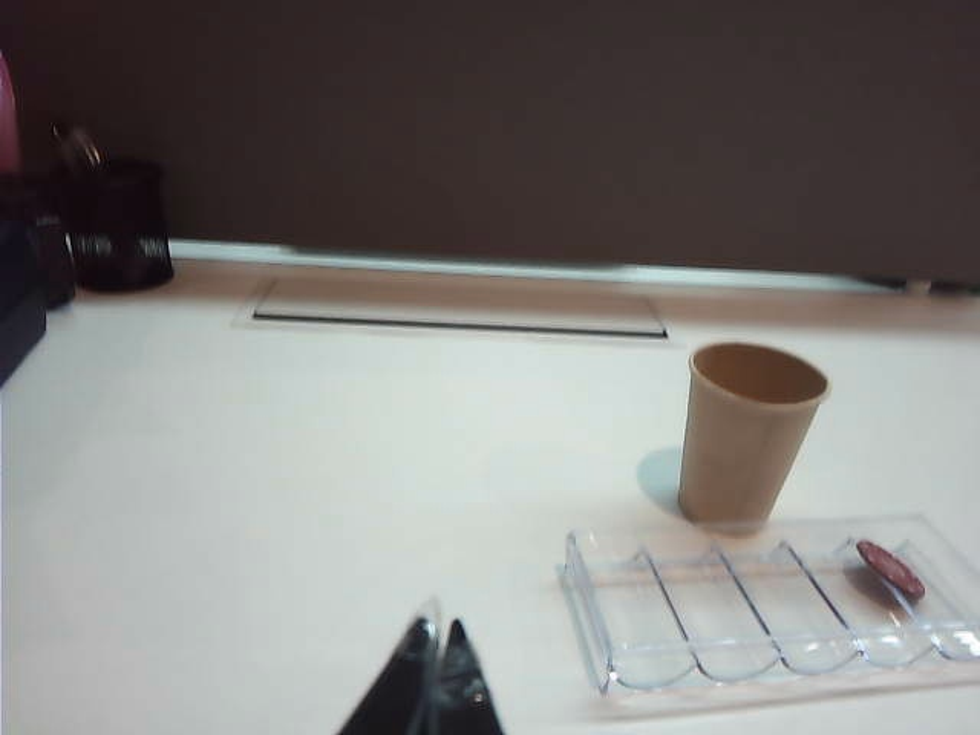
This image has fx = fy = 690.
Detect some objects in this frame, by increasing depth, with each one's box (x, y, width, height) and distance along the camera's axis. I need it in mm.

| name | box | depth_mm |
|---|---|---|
| clear plastic tray | [560, 516, 420, 178] | 347 |
| brown paper cup | [678, 343, 150, 181] | 348 |
| dark red oval object | [856, 541, 69, 59] | 369 |
| black pen holder | [58, 159, 115, 132] | 598 |

